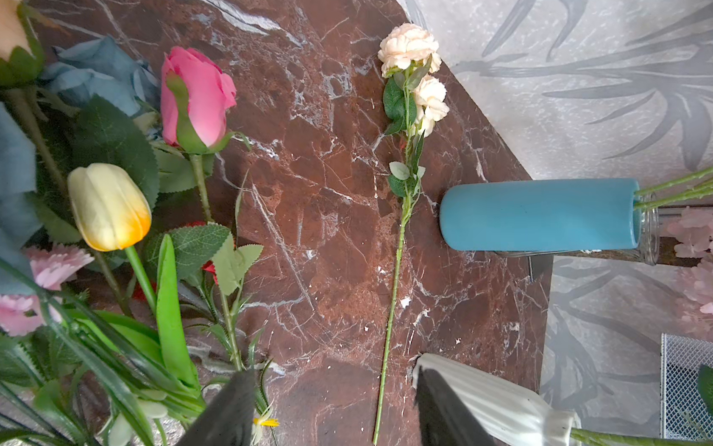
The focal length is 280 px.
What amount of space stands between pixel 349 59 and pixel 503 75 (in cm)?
31.3

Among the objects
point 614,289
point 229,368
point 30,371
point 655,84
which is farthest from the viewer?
point 614,289

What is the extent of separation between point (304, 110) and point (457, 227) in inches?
10.80

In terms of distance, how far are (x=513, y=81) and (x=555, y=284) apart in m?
0.590

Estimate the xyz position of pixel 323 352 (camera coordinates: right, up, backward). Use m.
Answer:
(-0.038, -0.137, -0.320)

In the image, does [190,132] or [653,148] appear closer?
[190,132]

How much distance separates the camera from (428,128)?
415mm

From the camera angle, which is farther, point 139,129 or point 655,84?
point 655,84

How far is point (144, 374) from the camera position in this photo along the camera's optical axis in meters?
0.146

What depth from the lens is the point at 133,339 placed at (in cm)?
15.8

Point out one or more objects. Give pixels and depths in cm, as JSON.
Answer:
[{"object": "pale peach spray", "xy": [408, 102], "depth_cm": 37.8}, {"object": "white ribbed vase", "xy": [503, 411], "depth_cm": 32.8}]

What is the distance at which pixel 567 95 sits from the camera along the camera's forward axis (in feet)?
1.725

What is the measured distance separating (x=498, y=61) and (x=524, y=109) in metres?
0.126

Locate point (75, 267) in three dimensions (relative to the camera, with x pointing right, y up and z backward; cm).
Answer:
(-15.2, -2.3, -14.3)

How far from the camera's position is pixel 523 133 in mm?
631

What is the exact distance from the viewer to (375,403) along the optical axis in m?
0.371

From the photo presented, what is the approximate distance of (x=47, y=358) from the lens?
0.149 meters

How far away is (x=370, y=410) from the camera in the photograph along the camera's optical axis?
14.38 inches
